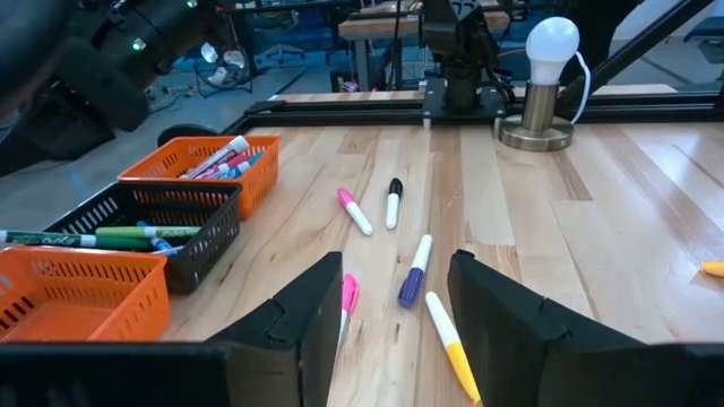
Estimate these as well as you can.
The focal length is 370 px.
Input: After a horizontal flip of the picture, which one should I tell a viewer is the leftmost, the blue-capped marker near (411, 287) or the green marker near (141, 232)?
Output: the blue-capped marker
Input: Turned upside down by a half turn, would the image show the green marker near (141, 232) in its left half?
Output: no
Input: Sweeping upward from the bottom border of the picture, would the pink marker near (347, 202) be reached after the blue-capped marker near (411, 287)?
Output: yes
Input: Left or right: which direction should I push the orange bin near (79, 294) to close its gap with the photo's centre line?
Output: right
